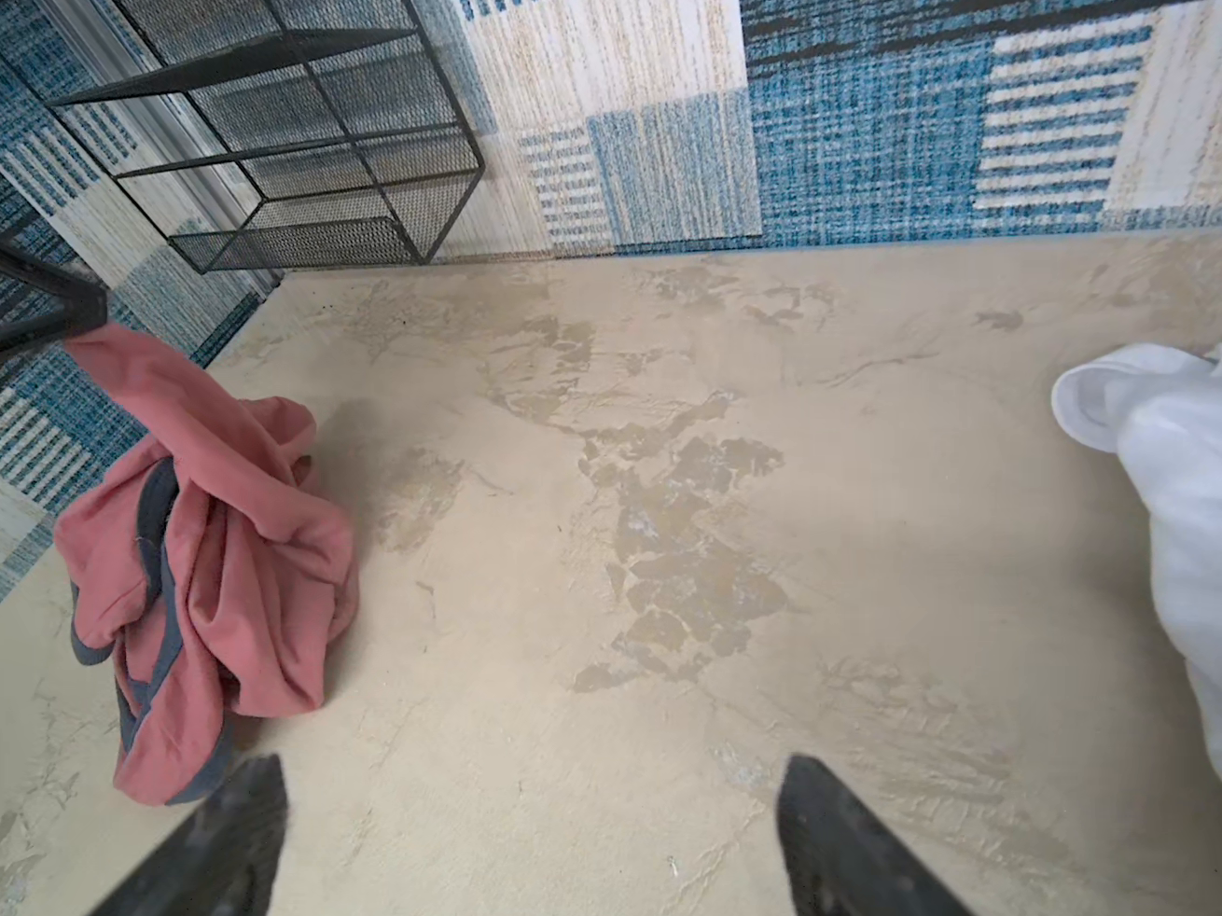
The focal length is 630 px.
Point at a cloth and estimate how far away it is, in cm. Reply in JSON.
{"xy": [227, 569], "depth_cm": 34.7}
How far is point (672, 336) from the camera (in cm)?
46.5
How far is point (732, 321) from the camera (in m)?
0.452
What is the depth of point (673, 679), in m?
0.313
